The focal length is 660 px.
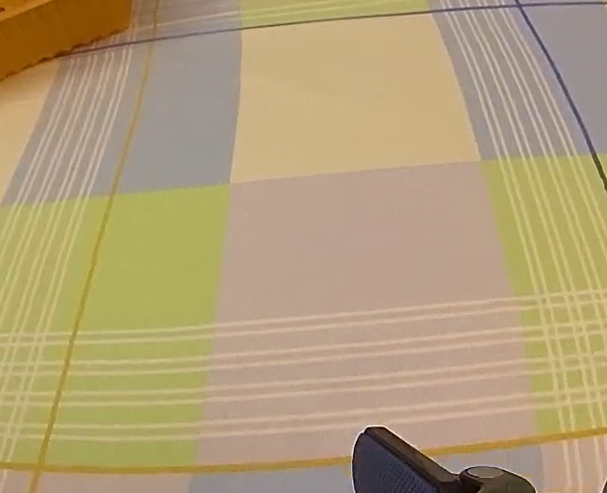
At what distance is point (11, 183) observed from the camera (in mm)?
416

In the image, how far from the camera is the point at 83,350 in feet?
1.060

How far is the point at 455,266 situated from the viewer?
1.112 feet

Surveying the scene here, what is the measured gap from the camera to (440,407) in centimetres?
28.8

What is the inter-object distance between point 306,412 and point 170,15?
0.381 m

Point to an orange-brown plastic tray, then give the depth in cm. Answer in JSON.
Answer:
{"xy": [2, 54], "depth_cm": 48.0}

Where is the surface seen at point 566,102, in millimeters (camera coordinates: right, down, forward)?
(178, -95, 420)

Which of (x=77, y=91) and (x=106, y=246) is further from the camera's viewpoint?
(x=77, y=91)

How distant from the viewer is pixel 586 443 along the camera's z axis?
0.880 ft

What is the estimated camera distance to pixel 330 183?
38.8 centimetres

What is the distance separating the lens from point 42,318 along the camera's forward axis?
13.33 inches

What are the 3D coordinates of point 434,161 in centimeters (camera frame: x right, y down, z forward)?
(7.8, -5.0, 39.2)

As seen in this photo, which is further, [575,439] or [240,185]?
[240,185]

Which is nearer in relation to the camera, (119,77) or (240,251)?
(240,251)

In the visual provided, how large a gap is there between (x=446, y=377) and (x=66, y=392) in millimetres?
180

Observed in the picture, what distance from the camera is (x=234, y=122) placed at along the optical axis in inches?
17.05

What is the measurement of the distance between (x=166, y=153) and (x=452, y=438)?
25.1cm

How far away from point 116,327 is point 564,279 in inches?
9.05
